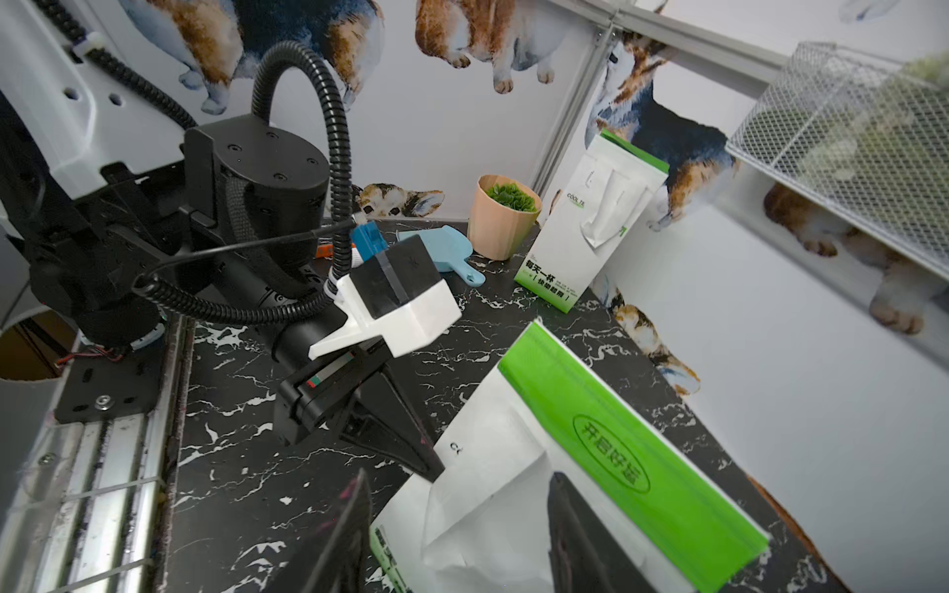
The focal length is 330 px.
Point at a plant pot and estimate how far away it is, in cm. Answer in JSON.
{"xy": [498, 225], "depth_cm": 62.2}
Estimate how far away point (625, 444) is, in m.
0.142
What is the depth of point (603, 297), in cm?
72.4
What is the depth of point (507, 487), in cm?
17.0
